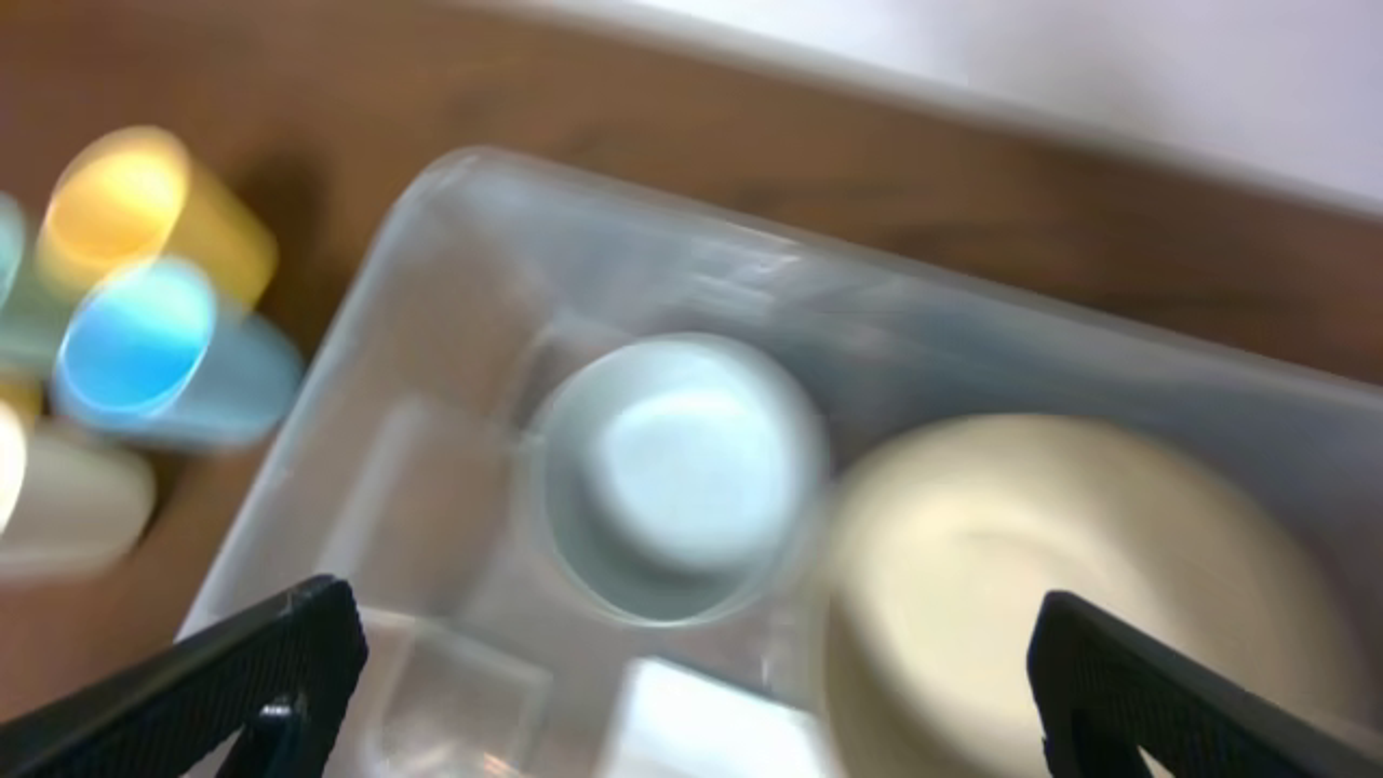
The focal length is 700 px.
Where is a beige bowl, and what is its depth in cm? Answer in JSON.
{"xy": [1001, 508], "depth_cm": 25.6}
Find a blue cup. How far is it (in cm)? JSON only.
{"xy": [204, 366], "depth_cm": 31.3}
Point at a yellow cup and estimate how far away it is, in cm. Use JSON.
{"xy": [141, 206], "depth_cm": 37.5}
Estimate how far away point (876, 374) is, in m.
0.309
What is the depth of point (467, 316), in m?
0.314
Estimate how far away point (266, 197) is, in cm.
44.2
